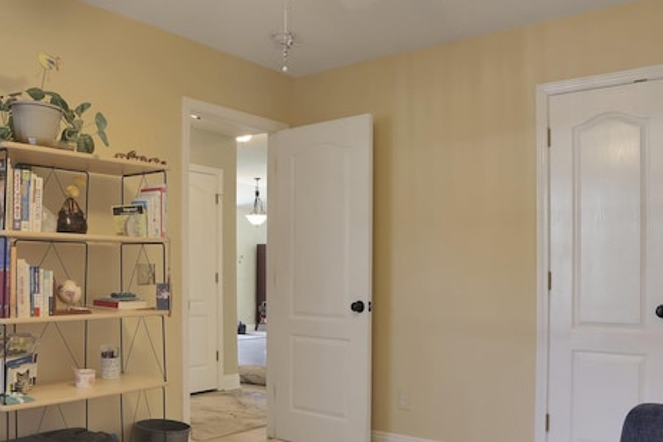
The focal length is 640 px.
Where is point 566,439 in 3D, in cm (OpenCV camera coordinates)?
(127, 118, 340)

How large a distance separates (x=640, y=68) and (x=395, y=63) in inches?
57.8

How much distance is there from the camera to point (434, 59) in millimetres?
3998

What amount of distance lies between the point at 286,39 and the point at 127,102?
1280mm

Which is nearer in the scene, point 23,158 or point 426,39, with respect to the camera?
point 23,158

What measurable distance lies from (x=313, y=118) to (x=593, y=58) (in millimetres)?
1873

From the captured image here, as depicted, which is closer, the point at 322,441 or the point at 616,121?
the point at 616,121

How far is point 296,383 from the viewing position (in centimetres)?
424

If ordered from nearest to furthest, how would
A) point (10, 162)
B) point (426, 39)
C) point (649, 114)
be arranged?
point (10, 162), point (649, 114), point (426, 39)

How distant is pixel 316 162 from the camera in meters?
4.23

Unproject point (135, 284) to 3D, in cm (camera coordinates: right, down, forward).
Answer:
(-109, 36, 353)

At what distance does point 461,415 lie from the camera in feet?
12.3

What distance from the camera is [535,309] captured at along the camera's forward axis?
3532 millimetres

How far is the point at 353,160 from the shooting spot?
13.3 feet

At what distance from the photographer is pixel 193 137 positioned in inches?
230

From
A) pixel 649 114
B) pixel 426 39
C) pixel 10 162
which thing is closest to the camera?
pixel 10 162

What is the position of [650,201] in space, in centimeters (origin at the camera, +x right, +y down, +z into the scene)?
(162, -10, 325)

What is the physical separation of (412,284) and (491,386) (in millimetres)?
776

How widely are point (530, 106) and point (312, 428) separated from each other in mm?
2411

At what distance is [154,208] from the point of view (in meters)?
3.23

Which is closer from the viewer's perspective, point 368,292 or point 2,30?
point 2,30

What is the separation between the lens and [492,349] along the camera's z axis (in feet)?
12.0

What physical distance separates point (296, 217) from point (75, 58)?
1.67 meters
